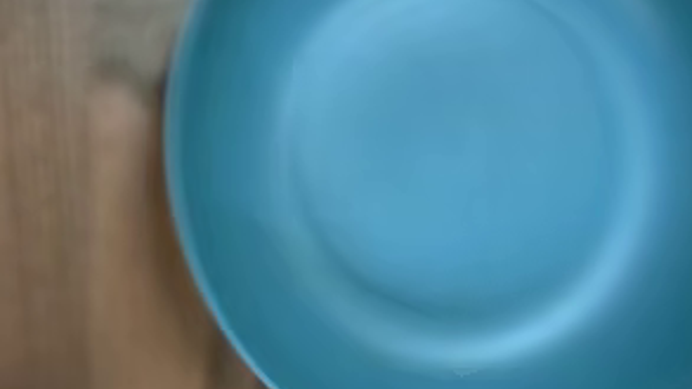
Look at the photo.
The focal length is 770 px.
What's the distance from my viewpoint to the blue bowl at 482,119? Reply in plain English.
Measured from the camera, the blue bowl at 482,119 is 27.1 cm away.

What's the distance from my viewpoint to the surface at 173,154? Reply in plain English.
Measured from the camera, the surface at 173,154 is 21.6 cm away.

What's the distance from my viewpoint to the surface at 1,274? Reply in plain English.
Measured from the camera, the surface at 1,274 is 23.6 cm away.

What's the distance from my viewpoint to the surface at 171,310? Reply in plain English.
Measured from the camera, the surface at 171,310 is 24.8 cm away.

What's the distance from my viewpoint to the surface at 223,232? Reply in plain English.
Measured from the camera, the surface at 223,232 is 23.4 cm away.

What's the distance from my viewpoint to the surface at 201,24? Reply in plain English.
Measured from the camera, the surface at 201,24 is 22.2 cm away.

